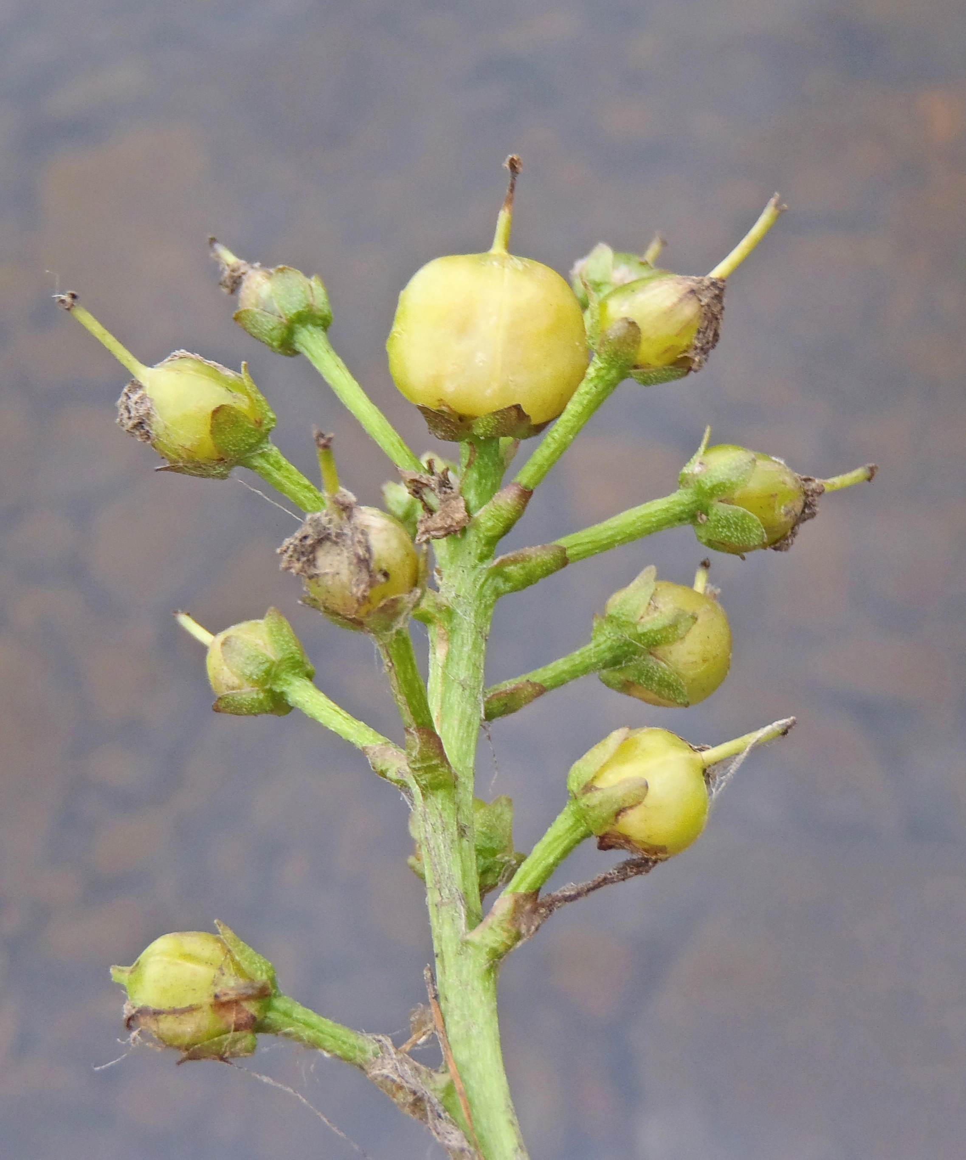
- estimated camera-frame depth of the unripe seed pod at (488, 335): 7.5 cm.
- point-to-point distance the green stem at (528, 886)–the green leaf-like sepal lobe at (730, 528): 1.9 cm.
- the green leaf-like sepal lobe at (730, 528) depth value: 8.3 cm.
